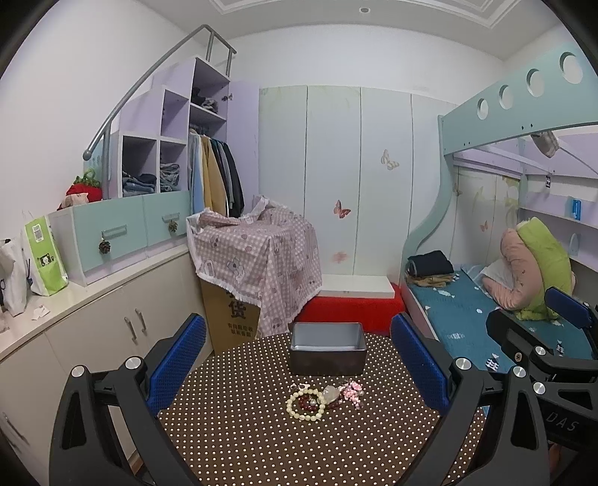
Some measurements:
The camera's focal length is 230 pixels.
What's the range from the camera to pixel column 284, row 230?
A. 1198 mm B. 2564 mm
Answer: A.
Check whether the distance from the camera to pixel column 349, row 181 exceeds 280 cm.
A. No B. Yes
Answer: A.
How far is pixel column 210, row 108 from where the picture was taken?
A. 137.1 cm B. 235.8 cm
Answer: A.
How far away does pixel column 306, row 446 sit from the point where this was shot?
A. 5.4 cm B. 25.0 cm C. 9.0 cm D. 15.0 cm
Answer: B.
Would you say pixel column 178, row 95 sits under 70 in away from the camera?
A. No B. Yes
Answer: B.
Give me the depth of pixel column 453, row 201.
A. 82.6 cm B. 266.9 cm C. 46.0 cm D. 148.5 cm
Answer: D.
